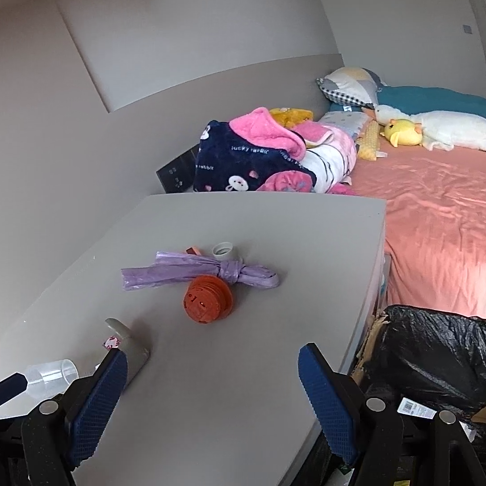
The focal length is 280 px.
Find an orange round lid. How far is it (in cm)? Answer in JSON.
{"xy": [208, 296], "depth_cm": 23.9}
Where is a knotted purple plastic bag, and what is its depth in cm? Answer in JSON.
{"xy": [171, 268], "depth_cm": 25.6}
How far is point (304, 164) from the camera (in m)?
0.612
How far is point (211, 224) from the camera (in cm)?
40.2
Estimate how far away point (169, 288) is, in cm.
32.8
